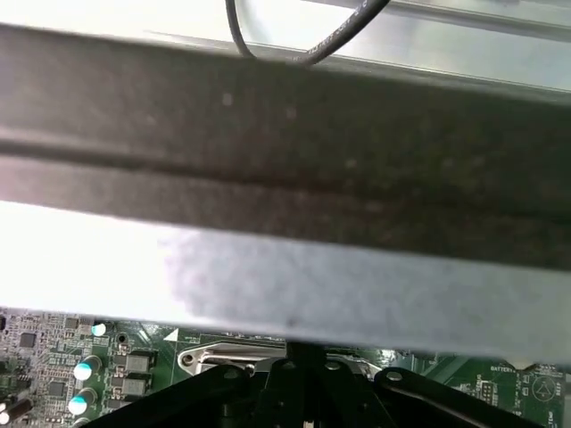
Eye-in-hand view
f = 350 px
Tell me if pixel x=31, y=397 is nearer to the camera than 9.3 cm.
no
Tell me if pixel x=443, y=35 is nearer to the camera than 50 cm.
yes
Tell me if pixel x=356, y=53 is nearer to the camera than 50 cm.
yes
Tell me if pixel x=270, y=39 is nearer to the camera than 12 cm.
no
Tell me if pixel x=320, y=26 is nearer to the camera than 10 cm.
no
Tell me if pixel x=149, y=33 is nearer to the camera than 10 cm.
no
